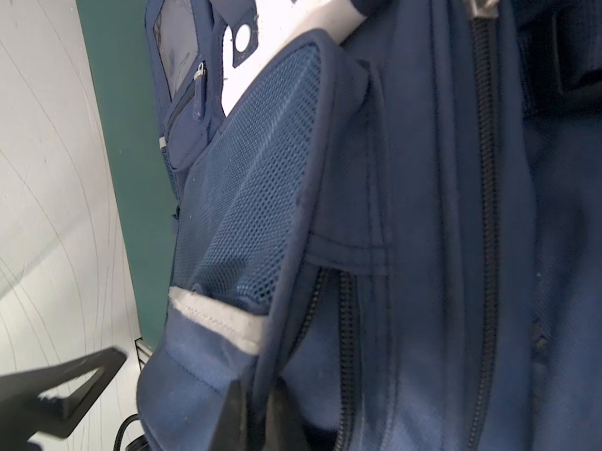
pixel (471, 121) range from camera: 11 cm.
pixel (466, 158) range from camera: 11 cm.
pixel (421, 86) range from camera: 10 cm.
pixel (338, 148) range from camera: 10 cm.
